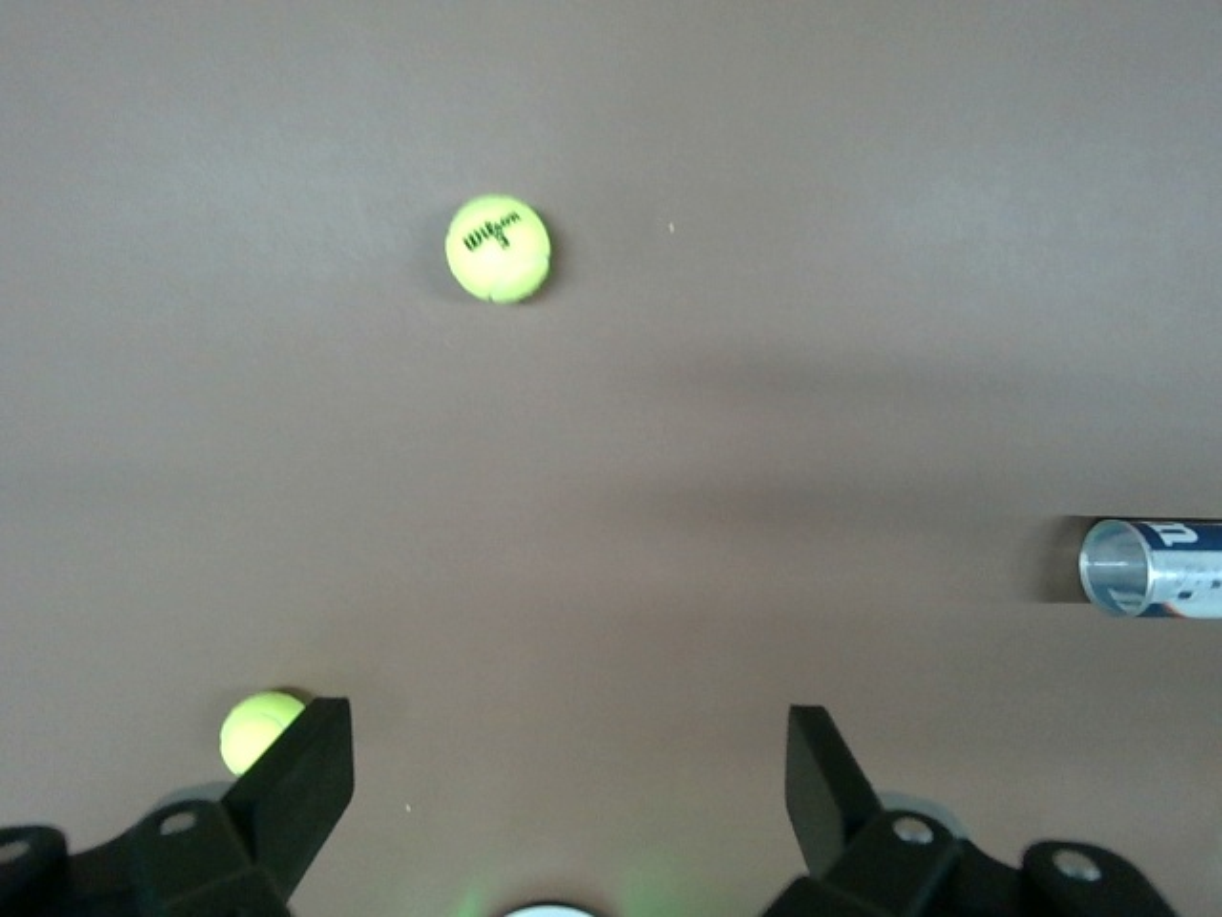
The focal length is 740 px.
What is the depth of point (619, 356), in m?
0.56
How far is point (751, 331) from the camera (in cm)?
55.6
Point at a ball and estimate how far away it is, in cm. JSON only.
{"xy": [499, 247], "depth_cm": 47.4}
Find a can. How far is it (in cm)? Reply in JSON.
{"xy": [1138, 568], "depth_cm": 55.4}
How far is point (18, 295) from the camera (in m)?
0.53
